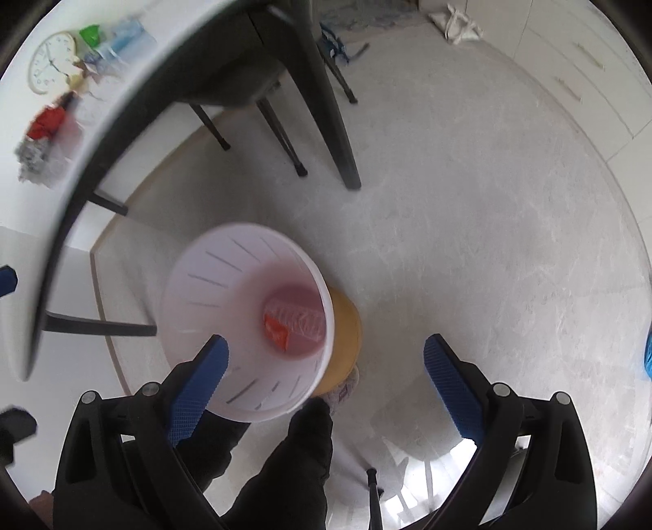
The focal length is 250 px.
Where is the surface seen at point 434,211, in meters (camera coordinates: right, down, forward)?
(0.363, -0.194, 0.770)

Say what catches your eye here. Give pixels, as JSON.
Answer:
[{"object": "wall clock", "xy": [51, 63]}]

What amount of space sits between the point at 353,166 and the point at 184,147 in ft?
3.040

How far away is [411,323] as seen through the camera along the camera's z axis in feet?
2.424

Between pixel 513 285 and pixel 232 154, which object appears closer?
pixel 513 285

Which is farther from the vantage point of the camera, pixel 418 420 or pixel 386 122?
pixel 386 122

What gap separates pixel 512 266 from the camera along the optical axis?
68.9cm

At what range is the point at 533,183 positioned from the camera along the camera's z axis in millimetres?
699

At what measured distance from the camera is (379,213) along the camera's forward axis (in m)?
0.805

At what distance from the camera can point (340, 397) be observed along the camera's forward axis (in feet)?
2.366

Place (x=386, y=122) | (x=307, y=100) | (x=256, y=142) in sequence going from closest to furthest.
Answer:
(x=307, y=100), (x=386, y=122), (x=256, y=142)

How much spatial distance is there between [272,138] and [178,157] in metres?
0.526

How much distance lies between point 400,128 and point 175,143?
3.463 feet

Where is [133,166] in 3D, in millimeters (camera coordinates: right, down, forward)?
(-952, -509, 890)

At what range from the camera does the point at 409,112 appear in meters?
0.835

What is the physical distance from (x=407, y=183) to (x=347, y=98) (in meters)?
0.482

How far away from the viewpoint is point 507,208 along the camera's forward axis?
71.6cm

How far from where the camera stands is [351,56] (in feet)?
3.063
